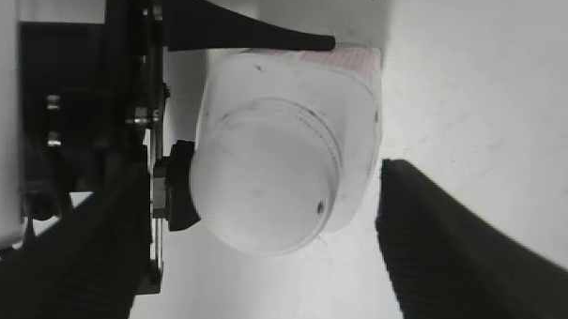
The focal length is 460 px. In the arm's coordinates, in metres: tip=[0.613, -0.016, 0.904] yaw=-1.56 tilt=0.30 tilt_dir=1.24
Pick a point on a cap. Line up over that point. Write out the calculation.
Cap: pixel (268, 176)
Where the gripper would land: (265, 194)
Gap right in the image ≈ 0.002 m
Gap up in the image ≈ 0.008 m
Image right, in the arm's axes = (cos(yaw), sin(yaw)) = (cos(-1.56), sin(-1.56)) = (0.011, -1.000)
Image up, in the arm's axes = (-sin(yaw), cos(yaw)) = (1.000, 0.011)
Move = gap right · image right + gap up · image up = 0.002 · (0.011, -1.000) + 0.008 · (1.000, 0.011) = (0.008, -0.002) m
Target = tip + move = (0.613, -0.016) + (0.008, -0.002) = (0.621, -0.018) m
Distance to move = √(0.008² + (-0.002)²) = 0.008 m
Already lined up (within 0.02 m)? 0.008 < 0.02, so yes
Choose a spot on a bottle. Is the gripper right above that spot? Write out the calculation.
Bottle: pixel (352, 91)
Where the gripper would land: (265, 194)
Gap right in the image ≈ 0.019 m
Gap up in the image ≈ 0.023 m
Image right, in the arm's axes = (cos(yaw), sin(yaw)) = (cos(-1.56), sin(-1.56)) = (0.011, -1.000)
Image up, in the arm's axes = (-sin(yaw), cos(yaw)) = (1.000, 0.011)
Move = gap right · image right + gap up · image up = 0.019 · (0.011, -1.000) + 0.023 · (1.000, 0.011) = (0.023, -0.019) m
Target = tip + move = (0.613, -0.016) + (0.023, -0.019) = (0.636, -0.035) m
Distance to move = √(0.023² + (-0.019)²) = 0.030 m
Lined up (within 0.02 m)? 0.030 ≥ 0.02, so no
